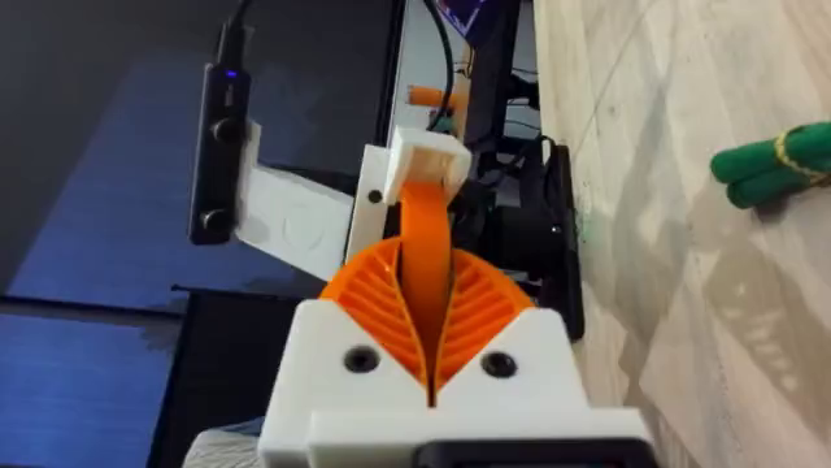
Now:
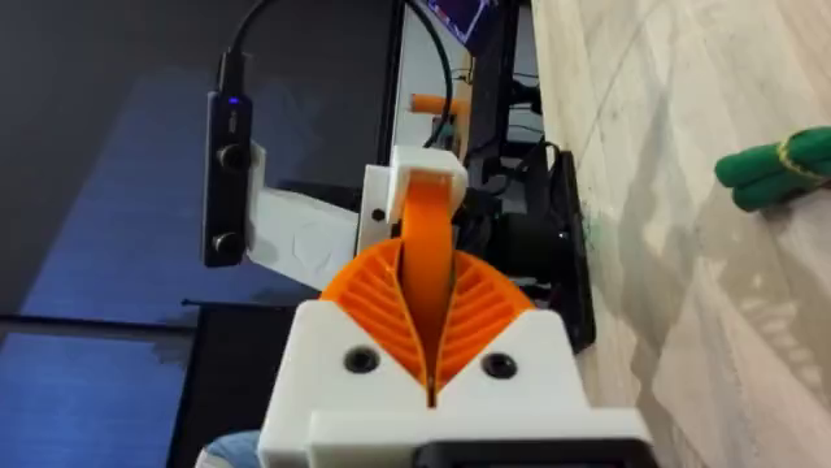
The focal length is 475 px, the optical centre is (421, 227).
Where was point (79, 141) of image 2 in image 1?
[72, 121]
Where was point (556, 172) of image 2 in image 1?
[551, 167]
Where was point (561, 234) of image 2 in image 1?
[554, 228]
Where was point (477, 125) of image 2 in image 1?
[474, 119]
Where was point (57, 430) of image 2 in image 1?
[43, 413]
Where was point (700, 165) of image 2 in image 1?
[696, 162]
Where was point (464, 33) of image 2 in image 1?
[464, 25]
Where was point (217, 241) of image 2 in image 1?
[205, 217]
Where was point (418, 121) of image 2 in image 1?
[415, 113]
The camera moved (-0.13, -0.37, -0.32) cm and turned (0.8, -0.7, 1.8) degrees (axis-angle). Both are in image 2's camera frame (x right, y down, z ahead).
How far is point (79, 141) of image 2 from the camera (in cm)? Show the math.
Match in image 1: (72, 121)
Lens distortion: small
Without the rotation = (72, 121) rotated by (-0.8, 0.7, -1.8) degrees = (79, 140)
Parallax in y = 140 - 141 = -1 px, too small to triangulate
Depth by eye: about 214.3 cm
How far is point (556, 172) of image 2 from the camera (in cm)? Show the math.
Match in image 1: (551, 167)
Lens distortion: small
Without the rotation = (551, 167) rotated by (-0.8, 0.7, -1.8) degrees = (555, 169)
Parallax in y = 169 - 172 = -3 px, too small to triangulate
Depth by eye: about 48.5 cm
